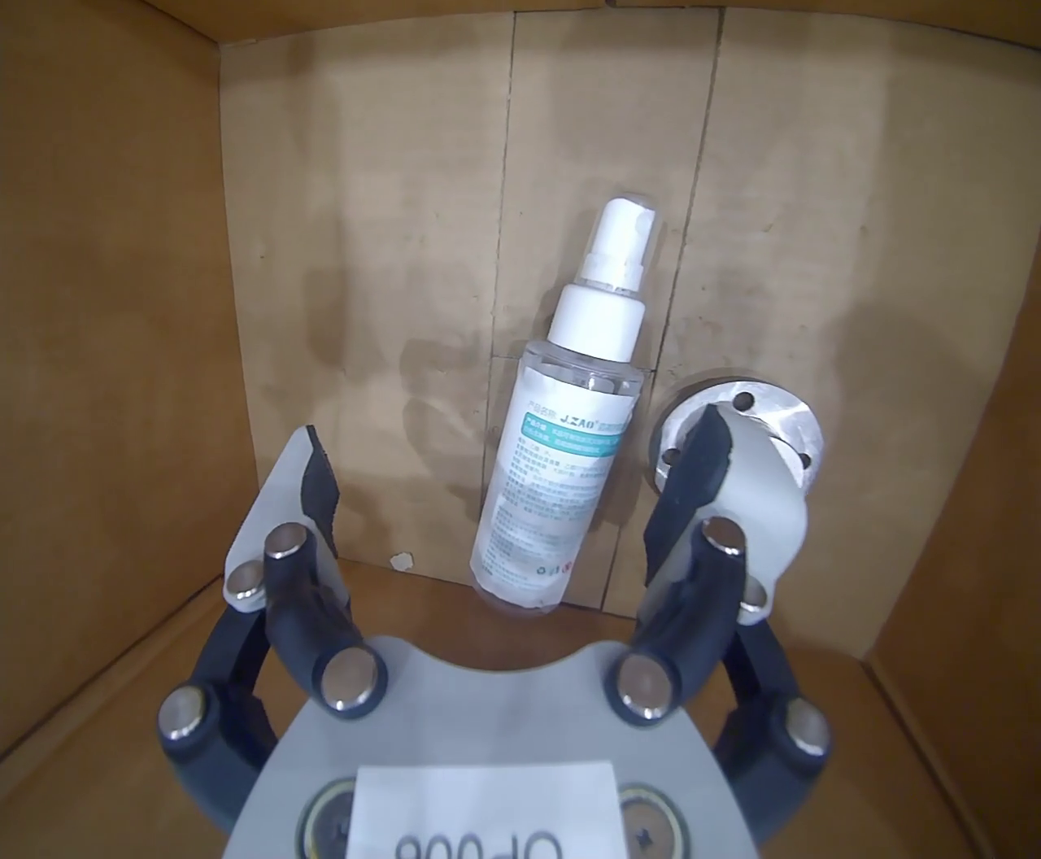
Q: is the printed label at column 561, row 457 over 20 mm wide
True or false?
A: true
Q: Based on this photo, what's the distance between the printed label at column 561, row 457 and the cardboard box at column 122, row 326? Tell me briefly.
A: Around 149 mm.
